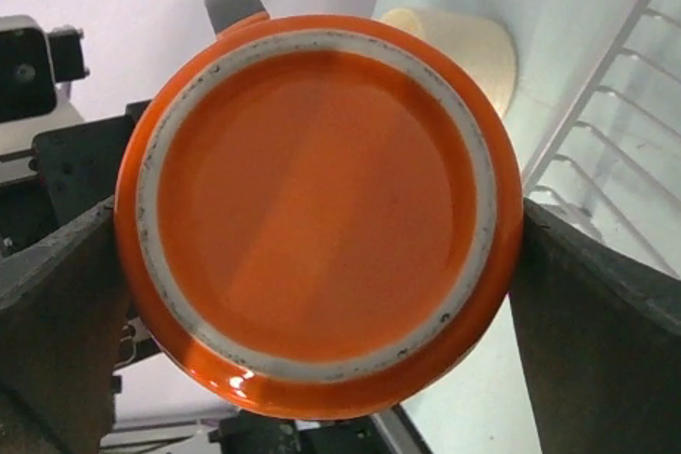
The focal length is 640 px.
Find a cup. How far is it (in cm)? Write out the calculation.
Pixel: (317, 208)
Edge pixels: (216, 394), (420, 39)
Span in the image = sqrt((420 - 216)^2 + (394 - 39)^2) = 409 px
Real span ≈ 7.6 cm
Depth = focal length * real span / span in the image = 640 * 7.6 / 409 = 11.9 cm
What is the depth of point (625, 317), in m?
0.086
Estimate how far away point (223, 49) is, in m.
0.128
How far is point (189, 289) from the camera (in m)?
0.118
